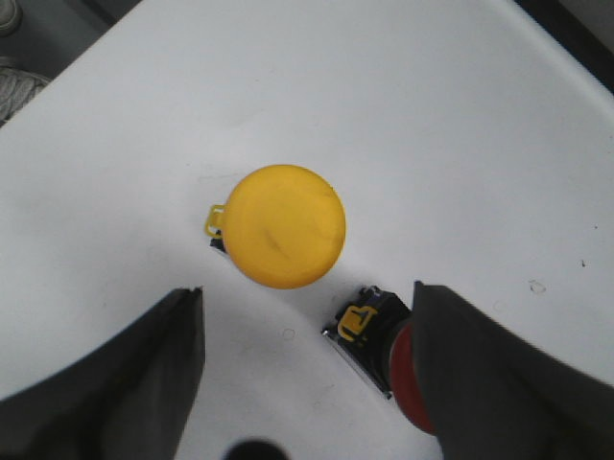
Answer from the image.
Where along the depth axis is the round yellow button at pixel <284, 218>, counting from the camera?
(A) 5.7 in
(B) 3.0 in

A

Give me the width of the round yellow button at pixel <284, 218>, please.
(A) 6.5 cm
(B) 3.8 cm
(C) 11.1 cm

B

